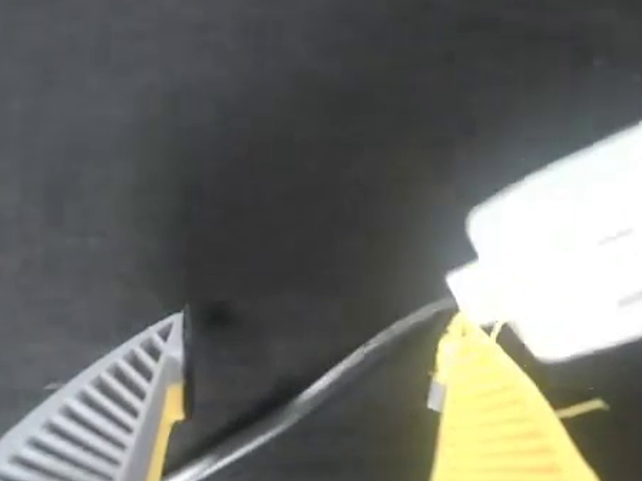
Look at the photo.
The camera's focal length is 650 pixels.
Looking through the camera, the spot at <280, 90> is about 120 millimeters away.
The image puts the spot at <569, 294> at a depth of 128 millimeters.
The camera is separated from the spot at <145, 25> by 113 millimeters.
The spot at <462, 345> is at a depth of 119 millimeters.
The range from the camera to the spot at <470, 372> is 112 millimeters.
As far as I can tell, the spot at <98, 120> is 116 millimeters from the camera.
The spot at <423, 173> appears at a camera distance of 128 millimeters.
